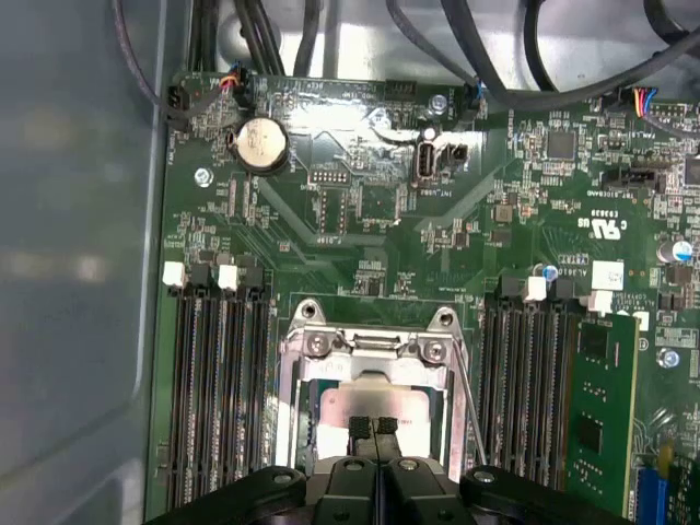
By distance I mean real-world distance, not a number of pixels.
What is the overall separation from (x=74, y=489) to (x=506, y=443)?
0.508ft

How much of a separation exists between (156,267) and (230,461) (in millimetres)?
84

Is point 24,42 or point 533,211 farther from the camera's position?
point 533,211

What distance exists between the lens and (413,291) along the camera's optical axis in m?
0.177

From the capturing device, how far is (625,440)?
14.4 cm

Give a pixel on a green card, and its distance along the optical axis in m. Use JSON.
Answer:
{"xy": [601, 405], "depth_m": 0.154}

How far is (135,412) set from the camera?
0.550 feet

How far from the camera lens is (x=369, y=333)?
0.564 ft

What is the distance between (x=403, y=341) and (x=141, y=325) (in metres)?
0.103

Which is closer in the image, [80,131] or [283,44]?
[80,131]

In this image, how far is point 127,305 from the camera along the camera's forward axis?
0.524ft

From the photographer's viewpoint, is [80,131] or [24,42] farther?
[80,131]

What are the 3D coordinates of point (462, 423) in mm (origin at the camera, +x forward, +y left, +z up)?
(175, -46, -63)

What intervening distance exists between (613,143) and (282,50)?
148mm

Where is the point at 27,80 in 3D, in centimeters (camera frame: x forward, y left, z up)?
(10.3, 7.6, 4.5)

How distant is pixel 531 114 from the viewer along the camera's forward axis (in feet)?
0.586

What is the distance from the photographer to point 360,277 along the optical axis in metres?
0.177

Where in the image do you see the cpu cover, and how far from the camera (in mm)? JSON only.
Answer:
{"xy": [366, 348], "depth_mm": 171}

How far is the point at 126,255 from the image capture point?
0.515ft
